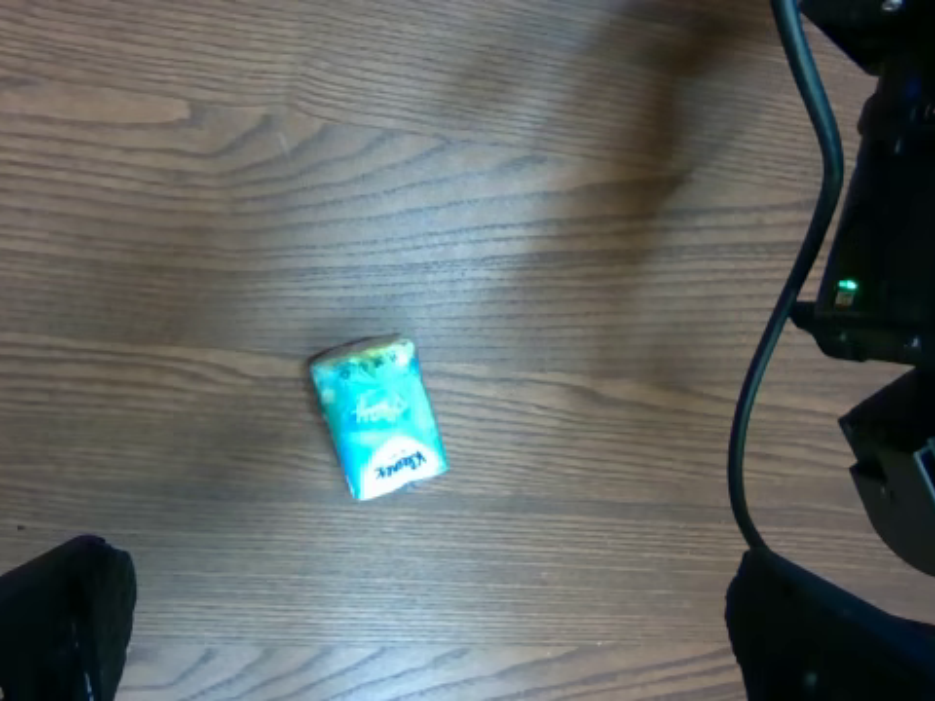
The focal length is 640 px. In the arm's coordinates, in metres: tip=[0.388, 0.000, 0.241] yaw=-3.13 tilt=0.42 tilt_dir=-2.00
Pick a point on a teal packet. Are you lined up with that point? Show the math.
Teal packet: at (369, 380)
Going straight down, the gripper lands at: (340, 389)
Offset right in the image ≈ 0.014 m
Offset up in the image ≈ 0.004 m
Image right, in the arm's axes = (cos(yaw), sin(yaw)) = (cos(-3.13), sin(-3.13)) = (-1.000, -0.012)
Image up, in the arm's axes = (-sin(yaw), cos(yaw)) = (0.012, -1.000)
Move = offset right × image right + offset up × image up = 0.014 × (-1.000, -0.012) + 0.004 × (0.012, -1.000) = (-0.014, -0.004) m
Target = tip + move = (0.388, 0.000) + (-0.014, -0.004) = (0.374, -0.004) m
Distance to move = √((-0.014)² + (-0.004)²) = 0.015 m
Lined up (within 0.02 m)? 0.015 < 0.02, so yes
